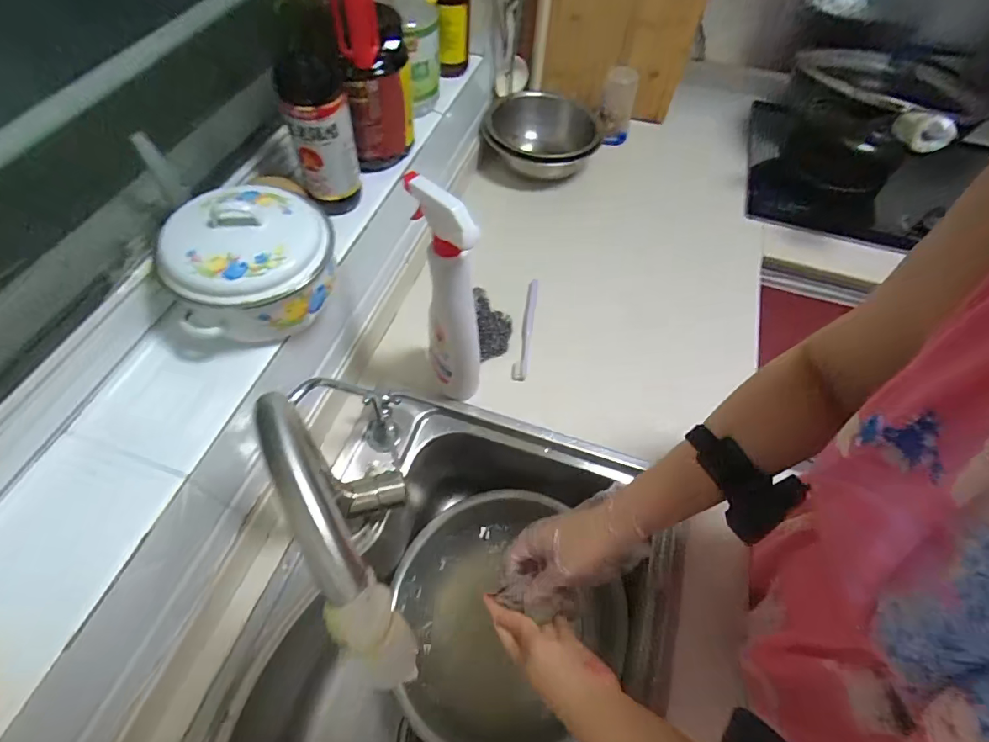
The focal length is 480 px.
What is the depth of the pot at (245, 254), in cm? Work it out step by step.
Edges: (154, 263), (335, 263)
Physical size ≈ 17.6 cm
Size in pixels = 335 - 154 = 181 px
Distance = focal length · physical size / size in pixels = 480 · 17.6 / 181 = 46.7 cm
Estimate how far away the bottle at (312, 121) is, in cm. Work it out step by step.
Edges: (299, 46), (340, 214)
Physical size ≈ 19.6 cm
Size in pixels = √((340 - 299)² + (214 - 46)²) = 173 px
Distance = focal length · physical size / size in pixels = 480 · 19.6 / 173 = 54.4 cm
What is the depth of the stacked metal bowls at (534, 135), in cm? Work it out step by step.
Edges: (481, 132), (602, 133)
Physical size ≈ 24.1 cm
Size in pixels = √((602 - 481)² + (133 - 132)²) = 121 px
Distance = focal length · physical size / size in pixels = 480 · 24.1 / 121 = 95.6 cm
